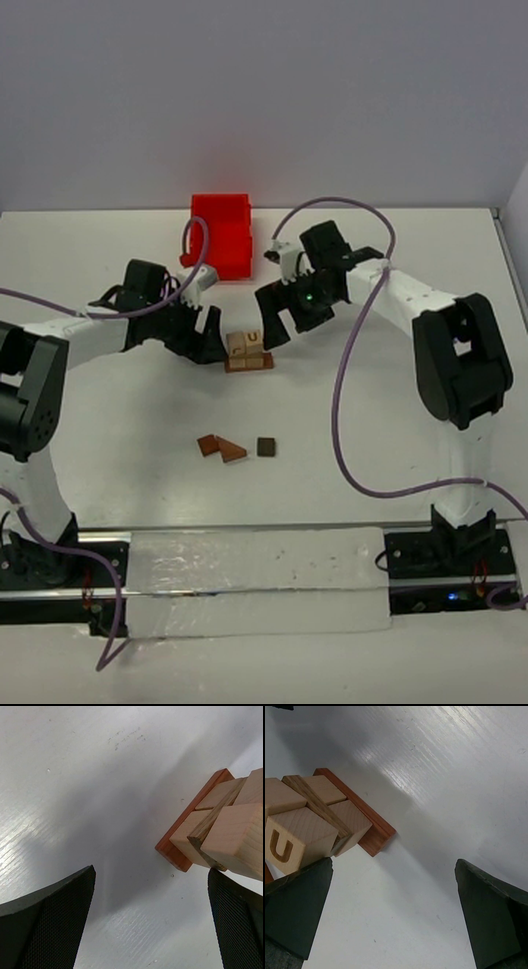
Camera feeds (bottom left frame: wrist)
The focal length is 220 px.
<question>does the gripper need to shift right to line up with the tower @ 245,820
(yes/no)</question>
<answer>yes</answer>
